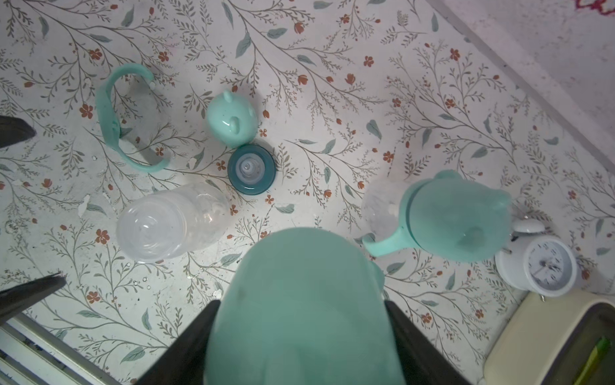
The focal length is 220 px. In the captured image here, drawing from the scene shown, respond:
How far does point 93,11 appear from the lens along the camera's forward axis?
0.989 feet

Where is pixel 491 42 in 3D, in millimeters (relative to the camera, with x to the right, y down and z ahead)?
(308, -235, 376)

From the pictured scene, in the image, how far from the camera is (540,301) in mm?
350

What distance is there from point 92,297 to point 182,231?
24.3cm

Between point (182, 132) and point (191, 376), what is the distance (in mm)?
314

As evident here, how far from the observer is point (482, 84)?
37.4 centimetres

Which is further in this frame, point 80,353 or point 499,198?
point 80,353

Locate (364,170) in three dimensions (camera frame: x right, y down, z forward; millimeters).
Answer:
(88, -33, 349)

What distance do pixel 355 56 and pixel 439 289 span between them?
0.367 m

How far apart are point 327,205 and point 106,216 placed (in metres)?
0.313

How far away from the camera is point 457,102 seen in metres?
0.369

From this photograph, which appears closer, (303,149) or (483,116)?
(303,149)

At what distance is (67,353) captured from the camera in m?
0.297

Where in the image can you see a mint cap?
(306,268)

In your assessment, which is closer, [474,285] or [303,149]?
[303,149]

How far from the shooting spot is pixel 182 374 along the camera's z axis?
6.7cm

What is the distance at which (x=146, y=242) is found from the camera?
179mm

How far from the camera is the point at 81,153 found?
0.299m
